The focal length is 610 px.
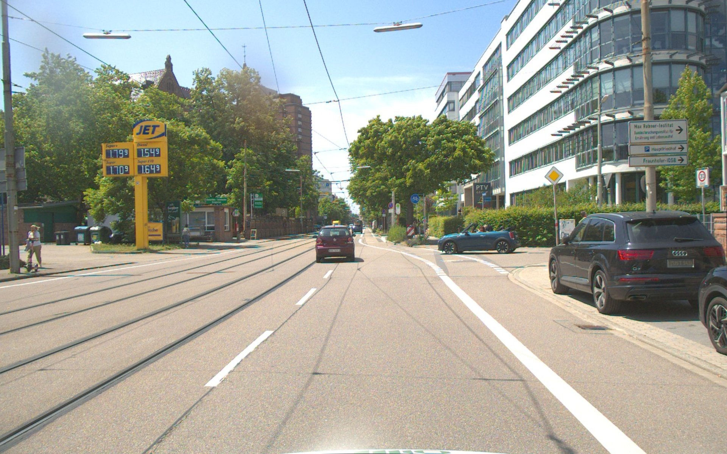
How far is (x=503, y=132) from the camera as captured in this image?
64406 millimetres

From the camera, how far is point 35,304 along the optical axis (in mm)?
13596

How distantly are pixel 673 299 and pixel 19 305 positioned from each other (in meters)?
13.2

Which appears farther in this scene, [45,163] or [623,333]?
[45,163]

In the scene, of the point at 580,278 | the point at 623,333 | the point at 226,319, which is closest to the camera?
the point at 623,333

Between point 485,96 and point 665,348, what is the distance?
65815 mm

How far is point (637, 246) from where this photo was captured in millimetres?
10098

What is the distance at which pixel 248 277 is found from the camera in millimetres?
19423

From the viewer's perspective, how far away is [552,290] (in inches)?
569

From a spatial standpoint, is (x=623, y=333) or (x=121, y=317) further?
(x=121, y=317)

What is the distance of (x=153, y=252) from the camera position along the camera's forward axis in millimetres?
39431

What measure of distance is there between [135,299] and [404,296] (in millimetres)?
6158

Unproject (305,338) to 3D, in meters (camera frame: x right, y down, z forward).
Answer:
(-0.89, 1.53, 8.54)

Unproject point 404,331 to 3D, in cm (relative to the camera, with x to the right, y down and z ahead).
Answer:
(53, 155, 917)

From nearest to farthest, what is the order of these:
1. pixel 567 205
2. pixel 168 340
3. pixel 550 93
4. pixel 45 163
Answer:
pixel 168 340
pixel 567 205
pixel 550 93
pixel 45 163

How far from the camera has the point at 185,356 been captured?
7398 millimetres

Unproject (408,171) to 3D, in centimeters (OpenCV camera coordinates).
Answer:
(268, -338, 4204)

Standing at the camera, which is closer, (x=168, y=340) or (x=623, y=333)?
(x=168, y=340)

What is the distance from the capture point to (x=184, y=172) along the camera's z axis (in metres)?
49.6

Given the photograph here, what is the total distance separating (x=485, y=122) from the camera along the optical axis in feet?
235

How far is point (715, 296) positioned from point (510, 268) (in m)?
12.5

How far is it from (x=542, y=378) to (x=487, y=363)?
0.95m

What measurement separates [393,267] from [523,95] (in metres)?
39.5
